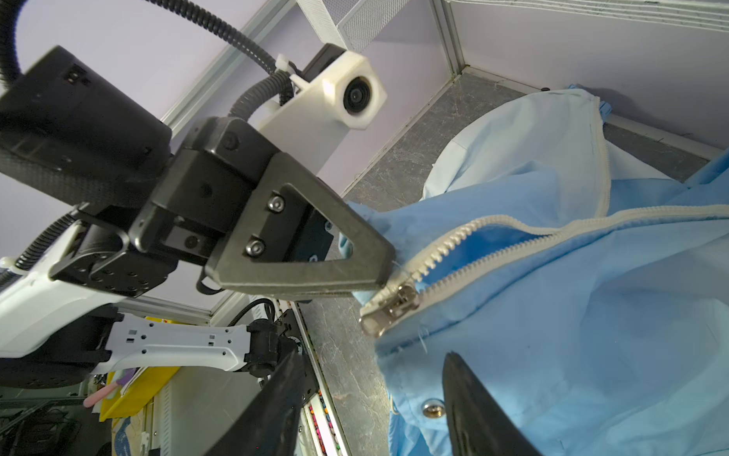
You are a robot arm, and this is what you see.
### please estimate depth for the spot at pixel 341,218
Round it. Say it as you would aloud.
Four inches.

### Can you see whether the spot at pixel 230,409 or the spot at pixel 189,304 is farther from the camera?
The spot at pixel 189,304.

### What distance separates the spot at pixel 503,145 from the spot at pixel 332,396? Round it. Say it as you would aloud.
Twenty-one inches.

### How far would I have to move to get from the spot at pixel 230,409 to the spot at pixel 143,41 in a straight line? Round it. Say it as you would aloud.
Twenty-eight inches.

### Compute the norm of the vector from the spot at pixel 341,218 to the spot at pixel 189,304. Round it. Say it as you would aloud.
Thirty-four inches.

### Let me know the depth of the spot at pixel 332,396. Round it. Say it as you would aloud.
Twenty-one inches.

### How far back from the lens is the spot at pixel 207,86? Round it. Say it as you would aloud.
Nineteen inches.

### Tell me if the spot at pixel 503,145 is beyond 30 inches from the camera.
Nope.

